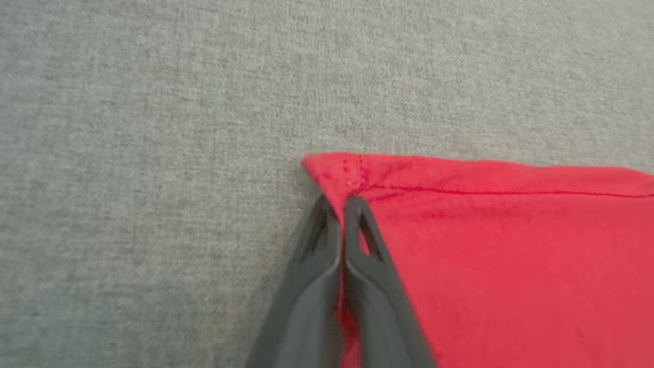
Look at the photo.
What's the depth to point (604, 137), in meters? 0.14 m.
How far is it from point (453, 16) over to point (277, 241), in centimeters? 11 cm.
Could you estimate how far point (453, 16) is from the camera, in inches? 5 in.
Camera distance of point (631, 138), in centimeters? 15 cm.
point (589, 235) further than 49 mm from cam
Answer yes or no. Yes.
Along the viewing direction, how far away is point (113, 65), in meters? 0.09 m.
